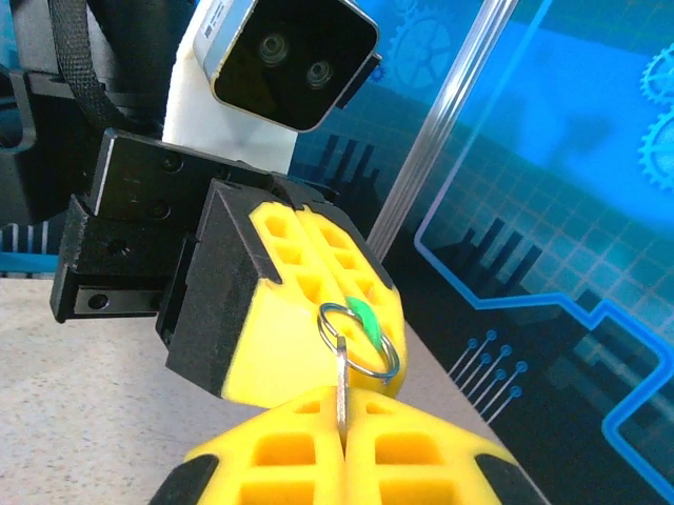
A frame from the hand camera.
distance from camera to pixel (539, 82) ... 69 centimetres
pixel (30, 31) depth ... 17 centimetres
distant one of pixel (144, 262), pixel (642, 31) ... pixel (642, 31)
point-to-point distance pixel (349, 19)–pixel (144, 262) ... 10 centimetres
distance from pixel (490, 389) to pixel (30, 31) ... 75 centimetres
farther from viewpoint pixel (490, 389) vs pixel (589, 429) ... pixel (490, 389)
